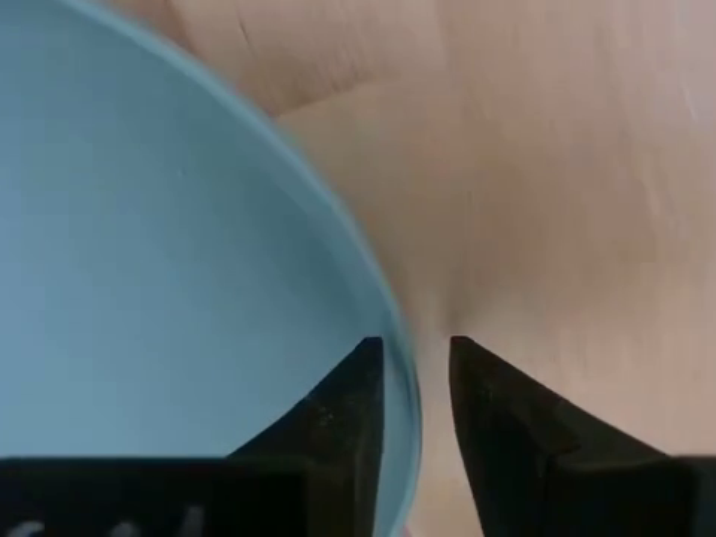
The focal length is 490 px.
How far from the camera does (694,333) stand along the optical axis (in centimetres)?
11.2

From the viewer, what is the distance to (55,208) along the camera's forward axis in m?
0.110

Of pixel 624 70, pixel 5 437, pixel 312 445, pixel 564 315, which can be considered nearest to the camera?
pixel 312 445

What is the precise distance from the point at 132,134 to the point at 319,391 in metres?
0.066

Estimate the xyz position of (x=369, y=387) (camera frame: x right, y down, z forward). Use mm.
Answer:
(2, 19, 79)

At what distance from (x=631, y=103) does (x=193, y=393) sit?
12.0 cm

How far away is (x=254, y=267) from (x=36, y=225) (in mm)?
50

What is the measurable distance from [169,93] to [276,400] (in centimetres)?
7.5

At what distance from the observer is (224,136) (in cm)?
10.0

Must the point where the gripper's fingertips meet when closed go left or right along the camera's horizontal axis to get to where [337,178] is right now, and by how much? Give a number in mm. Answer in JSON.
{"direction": "left", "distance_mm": 19}

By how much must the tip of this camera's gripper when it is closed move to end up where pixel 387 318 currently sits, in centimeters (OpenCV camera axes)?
(-0.8, -0.7, 0.5)

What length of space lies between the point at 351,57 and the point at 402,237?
3.9cm

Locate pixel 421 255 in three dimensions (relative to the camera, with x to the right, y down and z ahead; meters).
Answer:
(0.015, -0.003, 0.111)

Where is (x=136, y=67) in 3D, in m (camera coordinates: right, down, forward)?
(-0.043, -0.039, 0.095)

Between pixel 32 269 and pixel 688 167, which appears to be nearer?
pixel 688 167

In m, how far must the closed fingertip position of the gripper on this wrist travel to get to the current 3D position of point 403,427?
0.027

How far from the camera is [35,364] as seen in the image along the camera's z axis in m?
0.129

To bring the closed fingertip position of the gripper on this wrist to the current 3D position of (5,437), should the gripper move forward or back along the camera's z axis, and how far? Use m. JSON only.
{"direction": "forward", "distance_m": 0.033}

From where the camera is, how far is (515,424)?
0.067 meters

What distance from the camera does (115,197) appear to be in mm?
107

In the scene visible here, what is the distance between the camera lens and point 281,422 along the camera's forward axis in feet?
0.220

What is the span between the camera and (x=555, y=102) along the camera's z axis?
9.3 cm

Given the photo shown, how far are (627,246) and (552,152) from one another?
2.8 centimetres

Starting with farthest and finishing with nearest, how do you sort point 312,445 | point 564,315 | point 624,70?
point 564,315 > point 624,70 > point 312,445

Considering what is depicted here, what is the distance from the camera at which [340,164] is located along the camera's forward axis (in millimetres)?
104

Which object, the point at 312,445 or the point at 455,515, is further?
the point at 455,515
